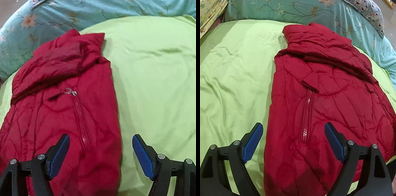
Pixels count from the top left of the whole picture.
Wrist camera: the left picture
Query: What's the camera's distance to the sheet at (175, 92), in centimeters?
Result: 17 centimeters
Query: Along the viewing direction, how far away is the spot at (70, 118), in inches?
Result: 8 inches
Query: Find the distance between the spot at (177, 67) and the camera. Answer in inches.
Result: 8 inches
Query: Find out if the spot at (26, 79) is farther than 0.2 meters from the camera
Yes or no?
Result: Yes
